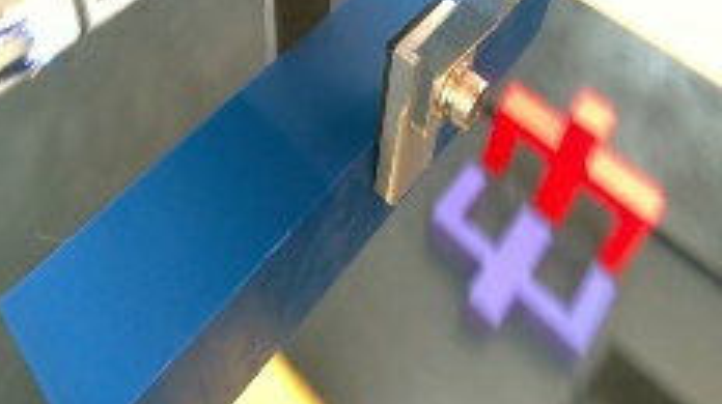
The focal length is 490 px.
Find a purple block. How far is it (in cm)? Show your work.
Position in the image: (505, 278)
Edge pixels: (478, 316), (550, 227)
Size in pixels = sqrt((550 - 478)^2 + (316 - 227)^2) = 114 px
Physical size ≈ 10.5 cm
Depth = focal length * physical size / size in pixels = 490 * 10.5 / 114 = 45.1 cm
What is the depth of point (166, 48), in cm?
41.3
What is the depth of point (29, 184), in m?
0.36
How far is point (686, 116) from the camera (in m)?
0.48
